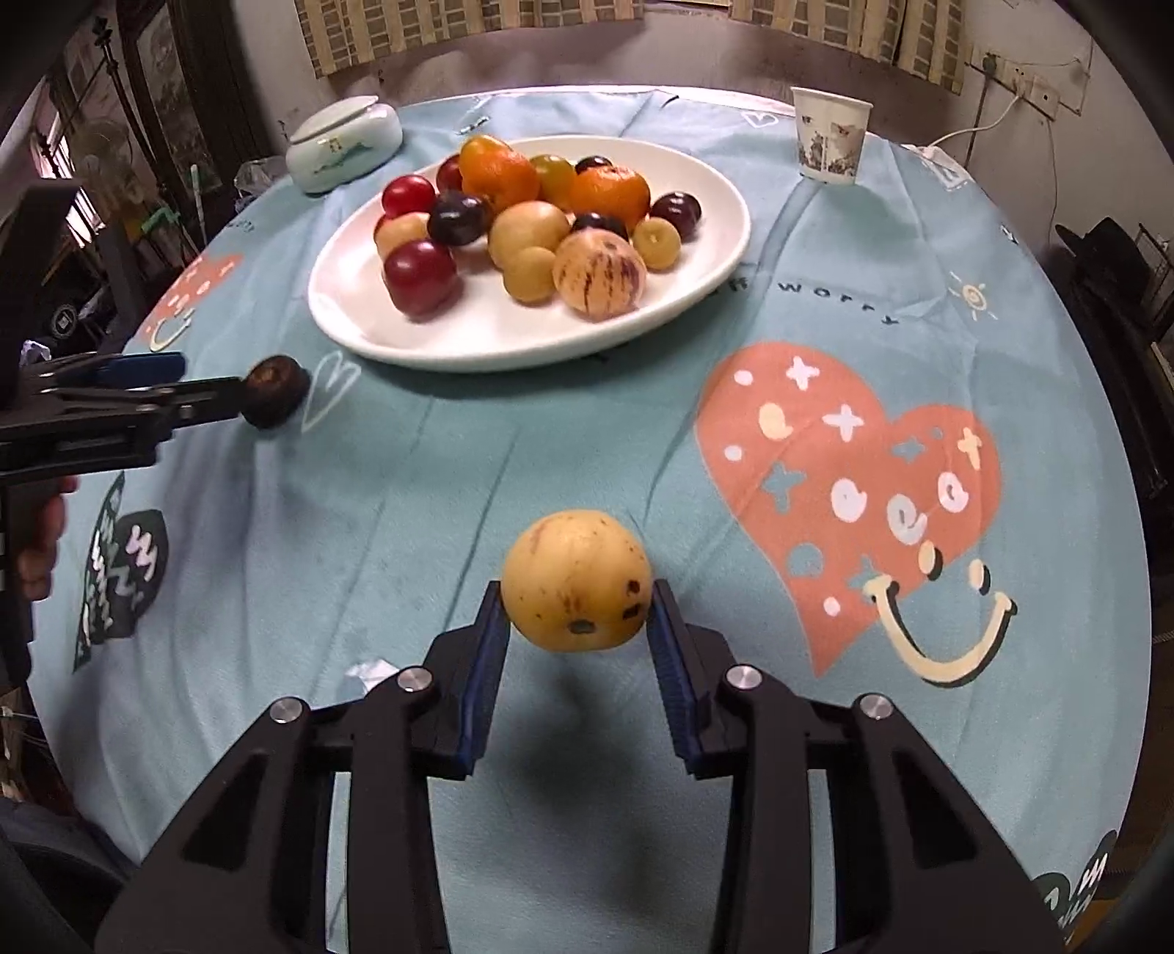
Prompt: Suppose one were moved onto the camera's line of sight to the other, both keeping their distances. Which of the pale yellow round fruit located at (577, 577) or the red tomato located at (409, 194) would do the blocking?
(a) the red tomato
(b) the pale yellow round fruit
Response: b

Prompt: If depth keying removed only the more distant of the red tomato located at (409, 194) and the pale yellow round fruit located at (577, 577), would the pale yellow round fruit located at (577, 577) disappear from the picture?
(a) yes
(b) no
Response: b

Prompt: If the camera panned left, would the red tomato located at (409, 194)'s distance from the centre of the view grow?
(a) no
(b) yes
Response: a

Prompt: If the photo is trimmed a little at a time from the top, which of the red tomato located at (409, 194) or the pale yellow round fruit located at (577, 577) gets cut off first?
(a) the red tomato
(b) the pale yellow round fruit
Response: a

Prompt: To protect a centred gripper from the red tomato located at (409, 194), on which side should a bumper pad go, right or left?
(a) right
(b) left
Response: b

